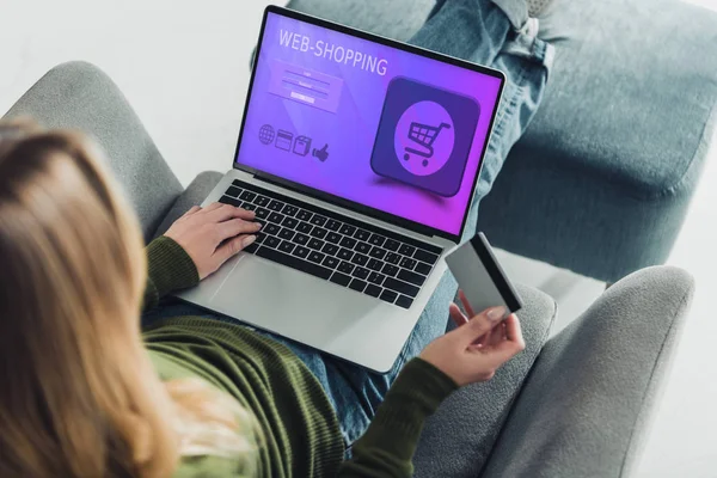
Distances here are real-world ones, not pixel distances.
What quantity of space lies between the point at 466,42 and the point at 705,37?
54 centimetres

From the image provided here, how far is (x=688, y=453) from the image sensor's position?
164 centimetres

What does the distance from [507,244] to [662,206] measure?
0.33 metres

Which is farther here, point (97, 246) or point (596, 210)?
point (596, 210)

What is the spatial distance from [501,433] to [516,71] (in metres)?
0.63

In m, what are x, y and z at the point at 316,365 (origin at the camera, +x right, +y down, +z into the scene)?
(-0.06, 0.17, 1.11)

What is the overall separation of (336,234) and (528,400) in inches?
14.5

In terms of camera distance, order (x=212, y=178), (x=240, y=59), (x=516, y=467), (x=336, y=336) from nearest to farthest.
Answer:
(x=516, y=467), (x=336, y=336), (x=212, y=178), (x=240, y=59)

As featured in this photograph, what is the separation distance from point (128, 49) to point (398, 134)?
139cm

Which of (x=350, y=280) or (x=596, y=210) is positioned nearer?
(x=350, y=280)

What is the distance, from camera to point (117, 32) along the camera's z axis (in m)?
2.40

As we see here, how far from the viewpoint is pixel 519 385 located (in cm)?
118

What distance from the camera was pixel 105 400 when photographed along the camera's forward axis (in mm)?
697

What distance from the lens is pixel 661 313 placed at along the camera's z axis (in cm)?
97

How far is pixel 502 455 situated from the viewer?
40.7 inches

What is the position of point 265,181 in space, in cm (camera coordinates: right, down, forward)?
(-14, -9, 131)

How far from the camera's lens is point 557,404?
0.93m

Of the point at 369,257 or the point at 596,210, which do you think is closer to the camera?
the point at 369,257

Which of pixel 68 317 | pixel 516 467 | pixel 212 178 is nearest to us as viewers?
pixel 68 317

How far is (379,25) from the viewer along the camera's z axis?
1.66 meters

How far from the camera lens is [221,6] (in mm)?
2451

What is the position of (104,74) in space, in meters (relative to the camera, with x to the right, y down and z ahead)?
(-0.39, -0.25, 1.29)

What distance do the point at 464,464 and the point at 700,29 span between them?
1.03 meters
